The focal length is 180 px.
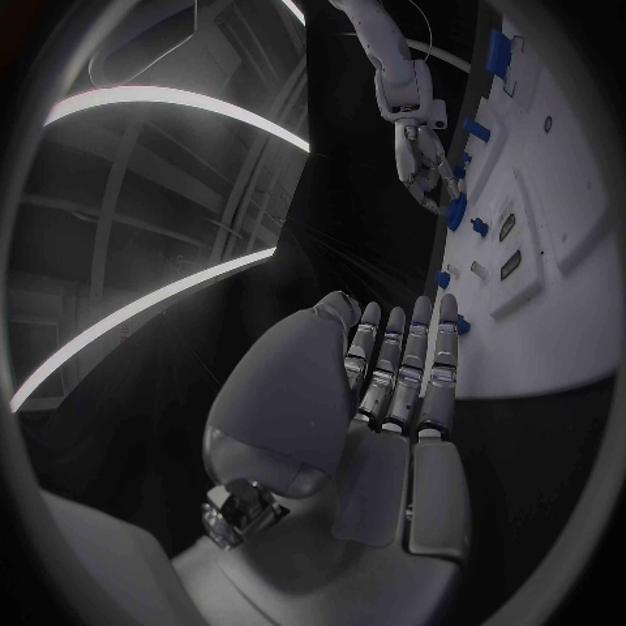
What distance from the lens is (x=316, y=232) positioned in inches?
56.95
